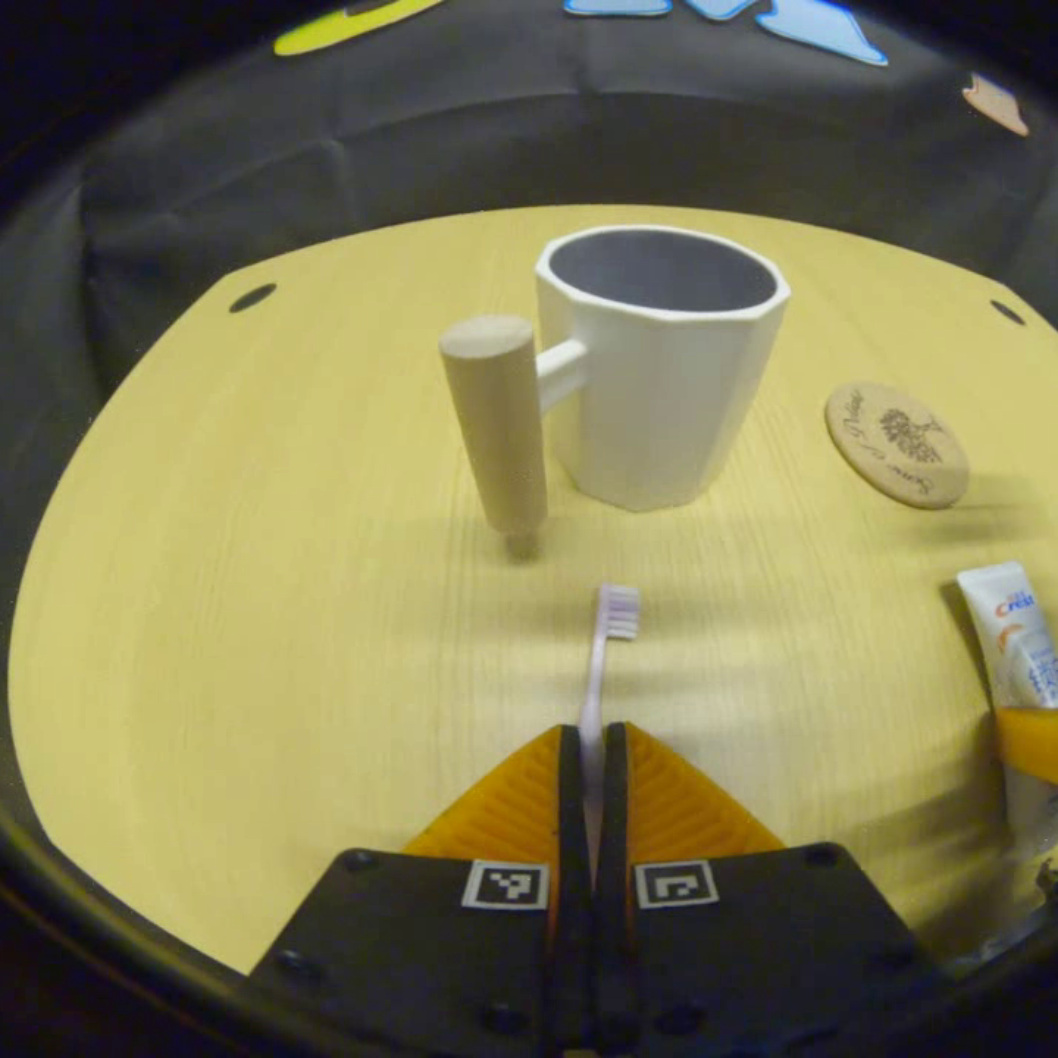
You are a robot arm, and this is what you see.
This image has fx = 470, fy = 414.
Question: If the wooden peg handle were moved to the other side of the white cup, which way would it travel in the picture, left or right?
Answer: Right

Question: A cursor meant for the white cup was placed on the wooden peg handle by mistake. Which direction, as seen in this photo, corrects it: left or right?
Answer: Right

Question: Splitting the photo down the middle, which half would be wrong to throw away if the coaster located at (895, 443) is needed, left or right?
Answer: Right

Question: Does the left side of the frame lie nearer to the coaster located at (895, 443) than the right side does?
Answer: No

